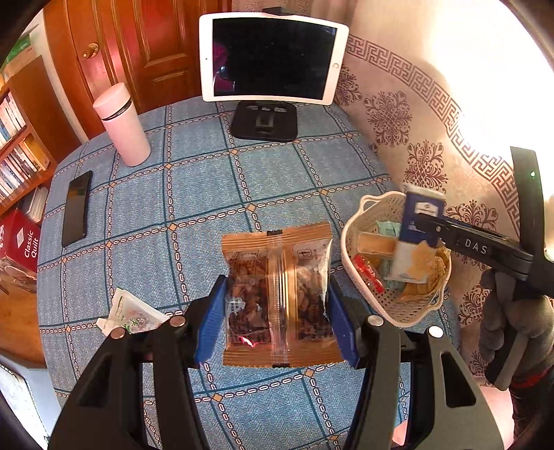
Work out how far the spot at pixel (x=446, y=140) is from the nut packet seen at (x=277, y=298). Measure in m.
about 0.331 m
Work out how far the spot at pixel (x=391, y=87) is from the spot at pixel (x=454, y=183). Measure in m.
about 0.233 m
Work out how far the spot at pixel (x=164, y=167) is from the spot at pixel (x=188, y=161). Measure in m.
about 0.047 m
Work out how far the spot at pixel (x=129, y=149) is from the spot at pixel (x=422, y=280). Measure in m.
about 0.510 m
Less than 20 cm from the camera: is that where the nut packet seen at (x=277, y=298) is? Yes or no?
yes
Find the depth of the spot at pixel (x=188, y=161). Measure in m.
about 0.355 m
